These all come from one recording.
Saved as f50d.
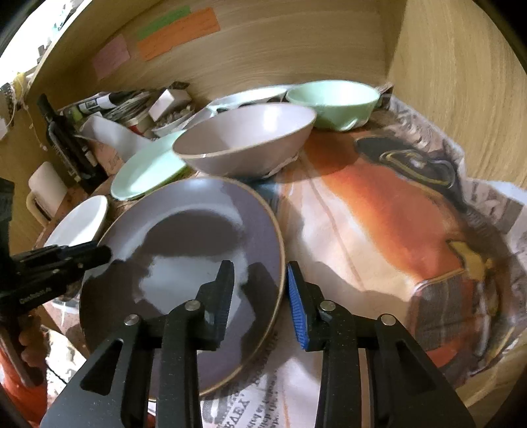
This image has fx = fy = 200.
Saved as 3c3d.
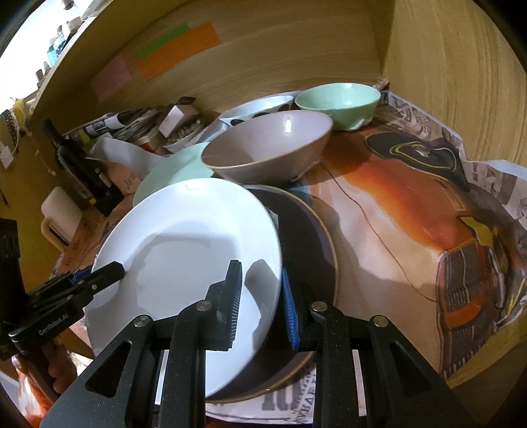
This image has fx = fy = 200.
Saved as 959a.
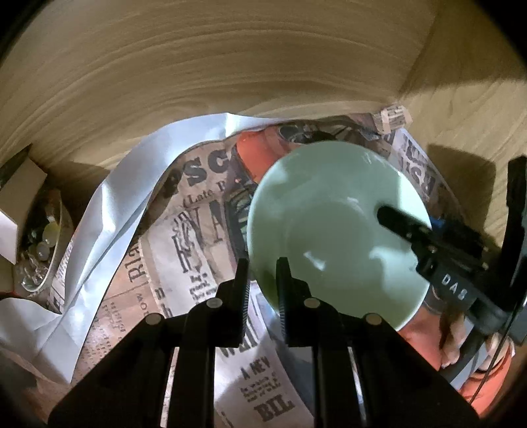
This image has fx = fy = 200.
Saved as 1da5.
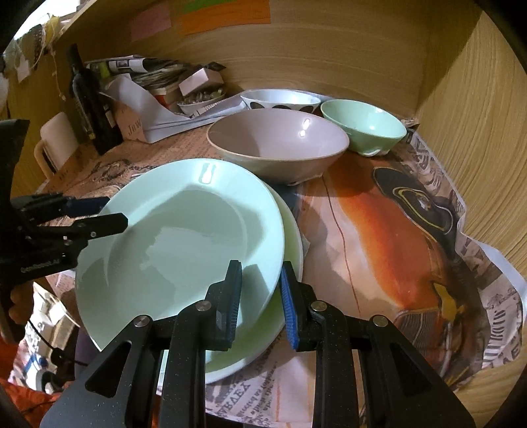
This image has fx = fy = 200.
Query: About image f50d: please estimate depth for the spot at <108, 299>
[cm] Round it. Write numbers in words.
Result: Fourteen centimetres.
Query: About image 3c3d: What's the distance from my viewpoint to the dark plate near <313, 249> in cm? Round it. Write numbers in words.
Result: Thirteen centimetres.
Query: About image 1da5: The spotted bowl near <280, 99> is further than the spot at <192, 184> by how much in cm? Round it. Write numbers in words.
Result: Nineteen centimetres.
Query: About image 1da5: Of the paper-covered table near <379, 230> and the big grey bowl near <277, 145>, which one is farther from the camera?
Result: The big grey bowl.
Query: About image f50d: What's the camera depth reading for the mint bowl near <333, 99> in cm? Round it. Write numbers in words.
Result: Twenty-nine centimetres.
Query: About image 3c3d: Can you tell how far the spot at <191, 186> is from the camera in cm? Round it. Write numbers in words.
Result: Eighteen centimetres.
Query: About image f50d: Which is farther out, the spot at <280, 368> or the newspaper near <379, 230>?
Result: The newspaper near <379, 230>.
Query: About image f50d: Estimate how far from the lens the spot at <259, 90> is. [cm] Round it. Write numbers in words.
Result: Thirty-five centimetres.
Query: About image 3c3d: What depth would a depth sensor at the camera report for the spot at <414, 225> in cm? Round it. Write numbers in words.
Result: Thirteen centimetres.
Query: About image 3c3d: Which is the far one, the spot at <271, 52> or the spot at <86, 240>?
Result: The spot at <86, 240>.
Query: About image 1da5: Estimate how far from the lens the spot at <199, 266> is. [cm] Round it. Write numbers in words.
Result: Fourteen centimetres.
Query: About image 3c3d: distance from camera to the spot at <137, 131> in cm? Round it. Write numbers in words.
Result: Thirty-five centimetres.
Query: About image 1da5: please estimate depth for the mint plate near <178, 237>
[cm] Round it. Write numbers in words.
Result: Sixteen centimetres.
